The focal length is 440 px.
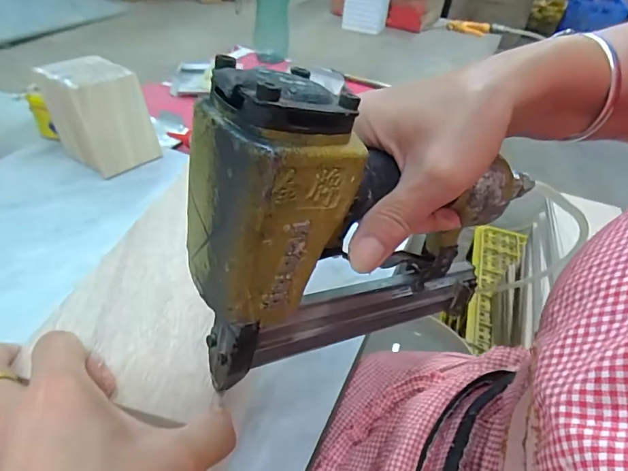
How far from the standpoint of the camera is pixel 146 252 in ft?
1.108

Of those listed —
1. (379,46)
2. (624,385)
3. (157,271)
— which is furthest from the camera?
(379,46)

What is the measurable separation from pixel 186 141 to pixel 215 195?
53.3 centimetres

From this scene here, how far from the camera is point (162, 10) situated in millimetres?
1197

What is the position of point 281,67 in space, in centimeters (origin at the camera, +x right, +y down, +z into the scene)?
(-7.3, -37.4, 98.4)

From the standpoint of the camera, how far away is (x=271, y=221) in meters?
0.168

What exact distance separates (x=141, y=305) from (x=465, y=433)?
0.237 m

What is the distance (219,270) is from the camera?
0.182 m

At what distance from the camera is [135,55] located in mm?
1117

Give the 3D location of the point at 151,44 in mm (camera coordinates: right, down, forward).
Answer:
(-417, -489, 1135)

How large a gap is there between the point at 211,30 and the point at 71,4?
0.336 m

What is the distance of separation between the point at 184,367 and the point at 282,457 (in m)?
0.111

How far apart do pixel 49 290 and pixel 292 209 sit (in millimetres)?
343

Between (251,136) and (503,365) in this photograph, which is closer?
(251,136)

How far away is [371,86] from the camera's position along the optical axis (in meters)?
0.998

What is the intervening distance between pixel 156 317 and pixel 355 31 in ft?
4.035

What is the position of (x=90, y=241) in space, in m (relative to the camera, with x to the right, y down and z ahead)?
(-0.237, 0.007, 0.469)

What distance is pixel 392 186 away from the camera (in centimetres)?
21.5

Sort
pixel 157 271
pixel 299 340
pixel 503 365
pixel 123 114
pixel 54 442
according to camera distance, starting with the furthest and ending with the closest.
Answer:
pixel 123 114, pixel 503 365, pixel 157 271, pixel 299 340, pixel 54 442

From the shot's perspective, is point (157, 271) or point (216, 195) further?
point (157, 271)

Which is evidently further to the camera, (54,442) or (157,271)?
(157,271)

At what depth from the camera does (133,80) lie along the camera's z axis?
573 millimetres

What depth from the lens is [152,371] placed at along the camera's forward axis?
0.848 ft
